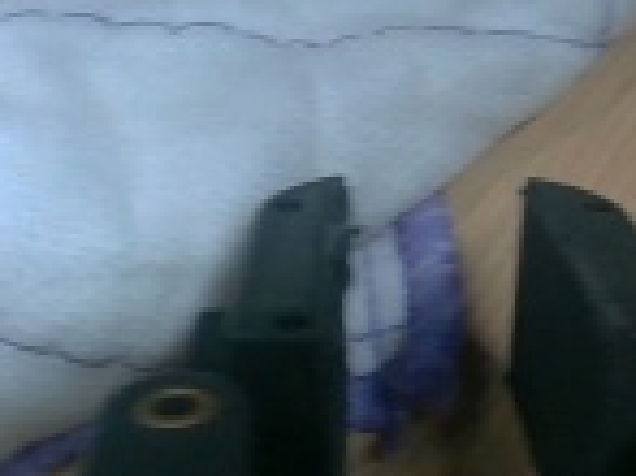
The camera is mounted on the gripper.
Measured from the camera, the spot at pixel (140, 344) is 0.085 meters away.
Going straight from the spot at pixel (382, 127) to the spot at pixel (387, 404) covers 0.031 meters.
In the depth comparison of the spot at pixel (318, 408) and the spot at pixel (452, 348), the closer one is the spot at pixel (318, 408).
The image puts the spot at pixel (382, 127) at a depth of 0.106 meters.
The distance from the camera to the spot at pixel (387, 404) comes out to 0.107 meters.
